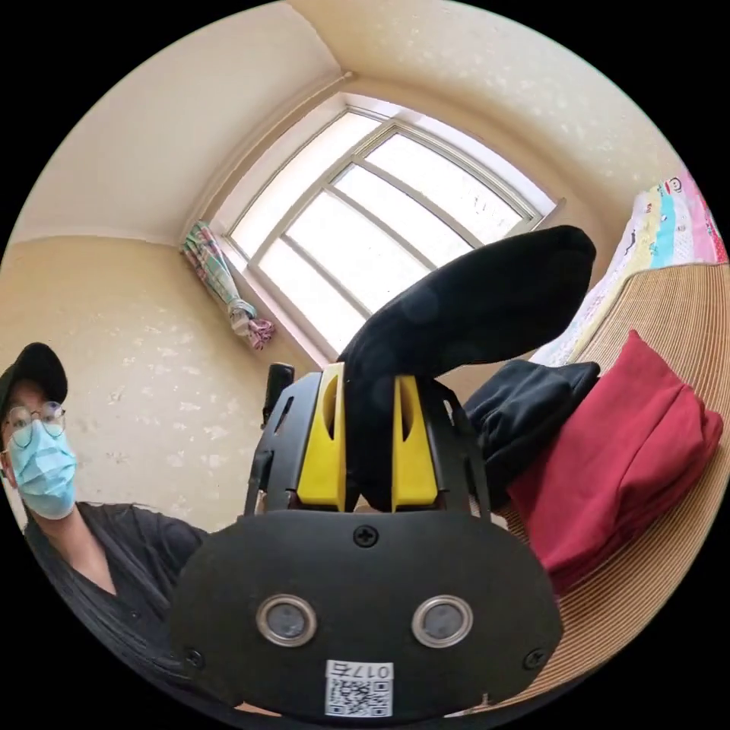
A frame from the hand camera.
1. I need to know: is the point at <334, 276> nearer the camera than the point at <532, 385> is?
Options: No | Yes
No
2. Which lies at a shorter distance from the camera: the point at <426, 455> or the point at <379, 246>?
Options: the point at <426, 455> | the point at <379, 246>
the point at <426, 455>
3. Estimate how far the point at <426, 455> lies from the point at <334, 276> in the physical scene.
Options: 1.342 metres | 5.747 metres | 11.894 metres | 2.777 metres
1.342 metres
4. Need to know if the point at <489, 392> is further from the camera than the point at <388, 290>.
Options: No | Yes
No
